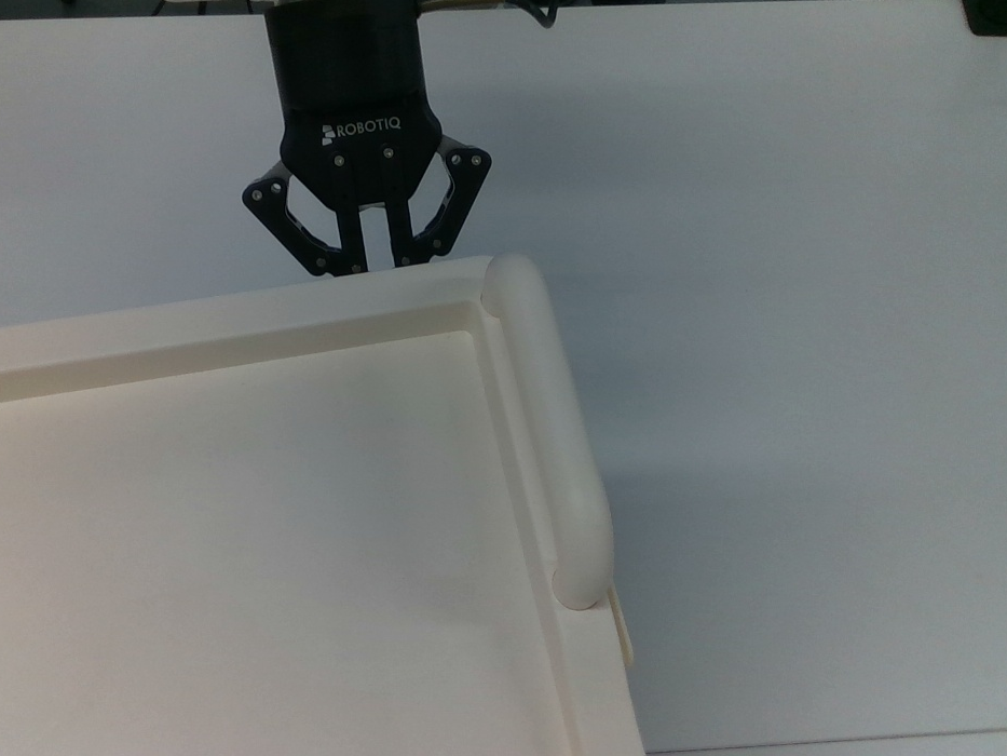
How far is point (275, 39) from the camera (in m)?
0.467
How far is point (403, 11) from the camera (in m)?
0.463
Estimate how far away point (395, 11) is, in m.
0.457
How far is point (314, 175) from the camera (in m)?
0.491
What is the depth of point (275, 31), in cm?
46.4
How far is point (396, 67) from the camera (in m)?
0.461
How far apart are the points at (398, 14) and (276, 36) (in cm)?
6.0
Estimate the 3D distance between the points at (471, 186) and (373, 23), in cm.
9.5
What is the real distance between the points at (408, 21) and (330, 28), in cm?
4.1
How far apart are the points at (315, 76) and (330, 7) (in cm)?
3.2
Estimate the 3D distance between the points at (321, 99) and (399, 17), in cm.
5.5
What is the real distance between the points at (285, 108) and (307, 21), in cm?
4.6
